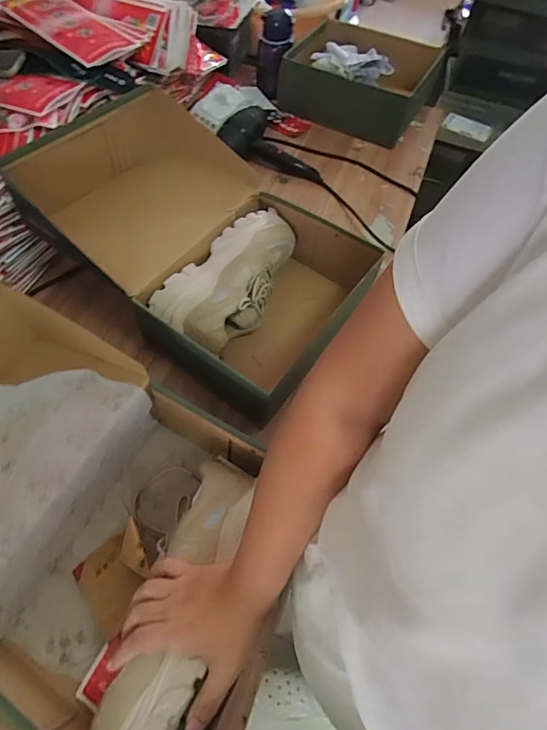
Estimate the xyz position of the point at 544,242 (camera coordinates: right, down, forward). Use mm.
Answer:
(119, -56, 199)

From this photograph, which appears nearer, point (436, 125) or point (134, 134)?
point (134, 134)

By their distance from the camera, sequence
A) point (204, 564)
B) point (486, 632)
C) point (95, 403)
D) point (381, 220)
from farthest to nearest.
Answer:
point (381, 220) → point (95, 403) → point (204, 564) → point (486, 632)

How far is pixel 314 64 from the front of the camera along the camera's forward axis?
39.01 inches

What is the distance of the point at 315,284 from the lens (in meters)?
0.793

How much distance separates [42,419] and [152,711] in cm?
32.1

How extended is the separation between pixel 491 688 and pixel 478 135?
1.412 metres

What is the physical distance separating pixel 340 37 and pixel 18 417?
1138 millimetres

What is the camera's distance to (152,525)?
23.41 inches

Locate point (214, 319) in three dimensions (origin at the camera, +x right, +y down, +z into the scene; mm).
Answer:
(-92, -72, 644)

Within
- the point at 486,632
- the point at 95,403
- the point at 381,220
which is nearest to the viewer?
the point at 486,632

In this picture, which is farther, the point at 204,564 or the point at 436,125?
the point at 436,125

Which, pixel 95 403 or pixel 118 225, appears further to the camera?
pixel 118 225

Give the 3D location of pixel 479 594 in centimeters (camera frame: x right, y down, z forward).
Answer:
(8.2, 9.1, 19.7)

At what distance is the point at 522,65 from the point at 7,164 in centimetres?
142.1

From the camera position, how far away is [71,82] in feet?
2.192

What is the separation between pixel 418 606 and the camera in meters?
0.220

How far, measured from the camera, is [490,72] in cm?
127.9

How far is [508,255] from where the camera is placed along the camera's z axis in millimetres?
214

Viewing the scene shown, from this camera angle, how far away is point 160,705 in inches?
15.89

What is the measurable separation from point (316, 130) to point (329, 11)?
50.8 cm

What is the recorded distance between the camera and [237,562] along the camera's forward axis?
17.01 inches

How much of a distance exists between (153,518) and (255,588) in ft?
0.743
